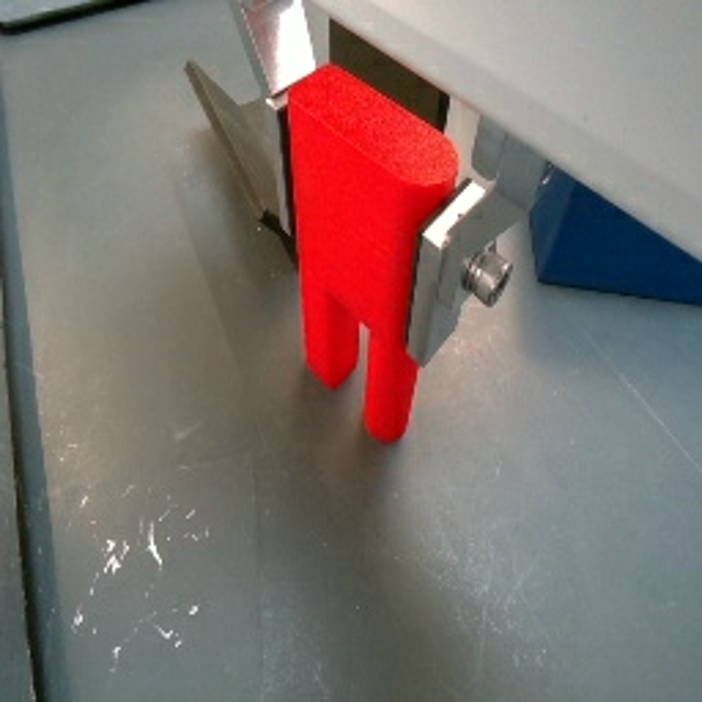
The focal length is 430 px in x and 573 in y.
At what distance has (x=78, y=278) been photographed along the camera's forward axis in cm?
22.5

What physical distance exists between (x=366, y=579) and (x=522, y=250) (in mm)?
160

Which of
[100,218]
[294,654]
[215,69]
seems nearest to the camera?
[294,654]

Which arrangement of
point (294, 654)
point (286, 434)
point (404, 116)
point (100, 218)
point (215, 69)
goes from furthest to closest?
point (215, 69), point (100, 218), point (286, 434), point (294, 654), point (404, 116)

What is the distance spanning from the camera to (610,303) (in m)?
0.220

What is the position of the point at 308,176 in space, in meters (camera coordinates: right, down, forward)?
(-0.011, -0.041, 0.134)

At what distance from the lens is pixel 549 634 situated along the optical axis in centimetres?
15.0

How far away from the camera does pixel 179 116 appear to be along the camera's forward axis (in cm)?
29.4

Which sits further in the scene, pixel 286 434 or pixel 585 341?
pixel 585 341

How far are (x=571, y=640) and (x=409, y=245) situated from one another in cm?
12.0

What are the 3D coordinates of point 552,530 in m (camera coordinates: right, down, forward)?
(0.082, 0.053, 0.166)

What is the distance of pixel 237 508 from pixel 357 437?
0.177 feet

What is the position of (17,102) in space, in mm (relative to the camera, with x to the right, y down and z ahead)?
(-229, -132, 299)

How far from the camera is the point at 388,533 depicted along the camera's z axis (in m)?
0.166

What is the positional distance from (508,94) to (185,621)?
15.6 centimetres

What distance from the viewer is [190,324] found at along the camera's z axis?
8.32 inches

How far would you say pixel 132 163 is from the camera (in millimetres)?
270

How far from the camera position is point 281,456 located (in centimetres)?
18.0

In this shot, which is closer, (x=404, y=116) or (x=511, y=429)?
(x=404, y=116)

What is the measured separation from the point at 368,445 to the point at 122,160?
21.4 centimetres

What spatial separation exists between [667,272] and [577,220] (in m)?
0.055

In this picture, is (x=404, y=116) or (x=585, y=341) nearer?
(x=404, y=116)

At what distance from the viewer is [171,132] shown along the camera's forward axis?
28.5 centimetres
